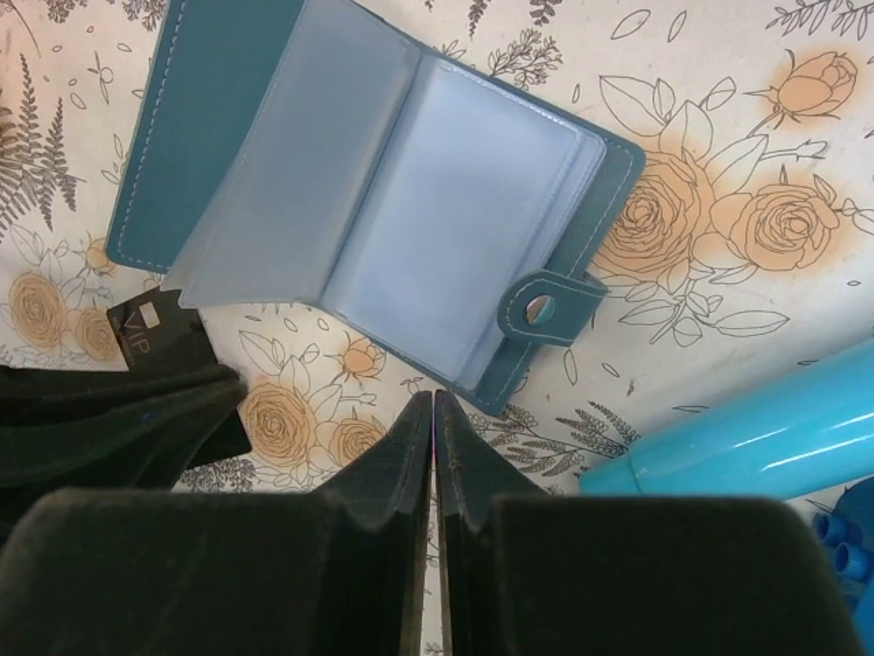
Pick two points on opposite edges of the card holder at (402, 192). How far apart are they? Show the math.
Physical size ≈ 11.8 cm
Edges: (240, 140), (588, 316)
Size in the image = √((588 - 240)² + (316 - 140)²) = 390 px
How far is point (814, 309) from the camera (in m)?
0.163
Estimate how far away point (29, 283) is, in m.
0.269
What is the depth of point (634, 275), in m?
0.178
